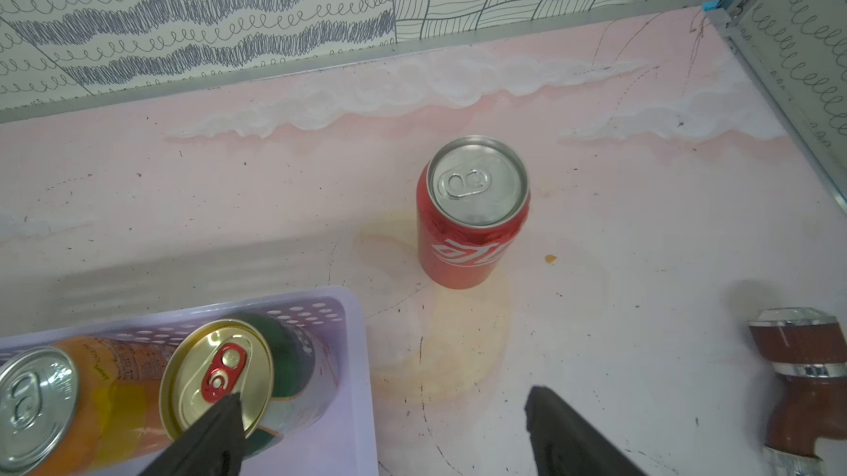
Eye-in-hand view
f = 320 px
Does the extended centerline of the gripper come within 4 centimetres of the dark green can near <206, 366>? no
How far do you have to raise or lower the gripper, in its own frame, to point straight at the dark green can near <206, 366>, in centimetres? 3.6 down
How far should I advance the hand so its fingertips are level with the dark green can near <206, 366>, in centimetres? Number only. 4.6
